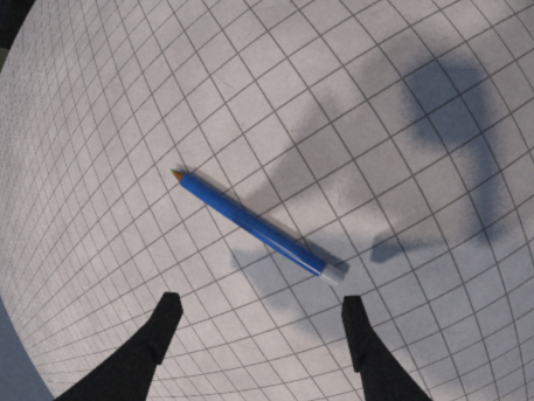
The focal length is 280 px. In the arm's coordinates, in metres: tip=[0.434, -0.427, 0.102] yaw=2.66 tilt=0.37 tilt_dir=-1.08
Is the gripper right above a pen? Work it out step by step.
Pen: at (261, 230)
Going straight down, the gripper lands at: (287, 273)
Error right in the image: about -0.011 m
Error up in the image: about 0.025 m
Image right, in the arm's axes = (cos(yaw), sin(yaw)) = (cos(2.66), sin(2.66)) = (-0.886, 0.463)
Image up, in the arm's axes = (-sin(yaw), cos(yaw)) = (-0.463, -0.886)
Move = error right * image right + error up * image up = -0.011 * (-0.886, 0.463) + 0.025 * (-0.463, -0.886) = (-0.002, -0.027) m
Goal = tip + move = (0.434, -0.427) + (-0.002, -0.027) = (0.432, -0.454) m
Length of the move = sqrt((-0.002)^2 + (-0.027)^2) = 0.027 m
Lined up (within 0.02 m)? 0.027 >= 0.02, so no
